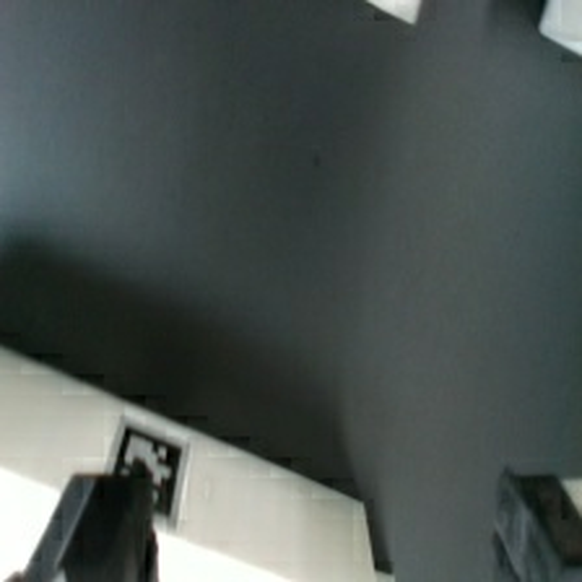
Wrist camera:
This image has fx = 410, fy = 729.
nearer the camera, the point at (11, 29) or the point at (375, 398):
the point at (11, 29)
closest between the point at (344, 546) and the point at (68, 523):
the point at (68, 523)
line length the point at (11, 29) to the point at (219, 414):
9.5 cm
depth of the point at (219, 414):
15.4 cm
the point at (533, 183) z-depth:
14.0 cm
